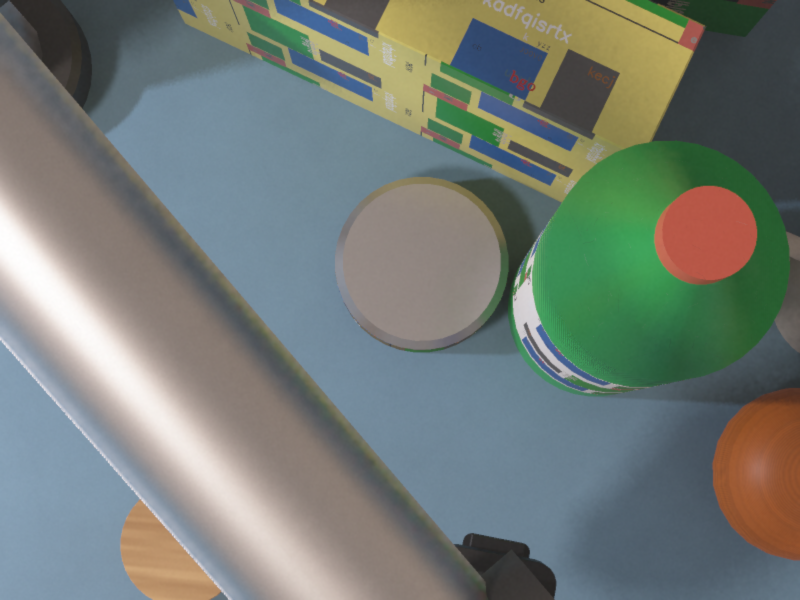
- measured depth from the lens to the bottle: 0.543 m.
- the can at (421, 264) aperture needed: 0.084 m.
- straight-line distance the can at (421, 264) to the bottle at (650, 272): 0.260 m.
